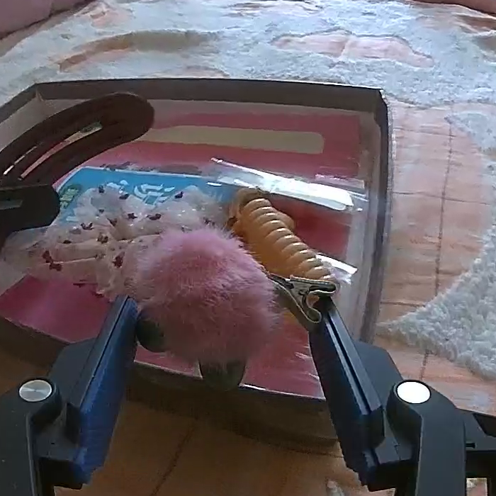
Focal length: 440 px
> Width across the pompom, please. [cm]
3.1 centimetres.
